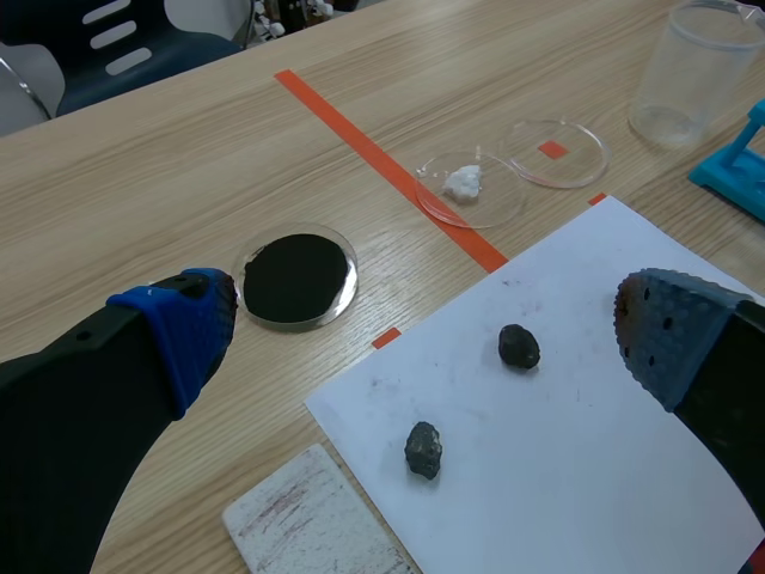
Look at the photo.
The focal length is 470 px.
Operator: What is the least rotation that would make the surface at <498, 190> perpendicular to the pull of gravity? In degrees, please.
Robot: 0°
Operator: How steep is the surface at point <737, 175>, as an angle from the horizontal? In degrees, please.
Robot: 16°
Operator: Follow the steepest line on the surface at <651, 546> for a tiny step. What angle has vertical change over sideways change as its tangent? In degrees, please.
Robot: 0°
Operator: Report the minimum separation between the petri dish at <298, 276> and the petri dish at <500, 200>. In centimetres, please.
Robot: 7.4 cm
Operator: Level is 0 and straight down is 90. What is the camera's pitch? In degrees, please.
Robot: 54°
